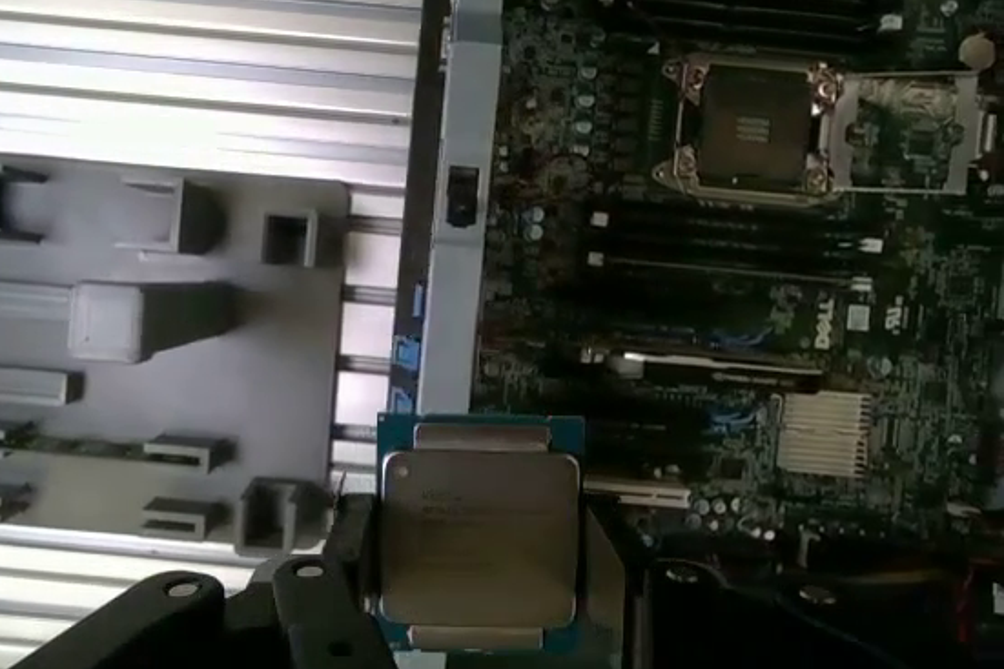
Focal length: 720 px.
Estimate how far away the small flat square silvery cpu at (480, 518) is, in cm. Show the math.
True size ≈ 5.0 cm
Edge pixels: (480, 418), (480, 649)
Apparent size = 649 - 418 = 231 px
Depth = focal length × true size / apparent size = 720 × 5.0 / 231 = 15.6 cm
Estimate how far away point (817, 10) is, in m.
0.377
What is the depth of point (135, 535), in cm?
40.7
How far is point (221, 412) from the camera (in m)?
0.405
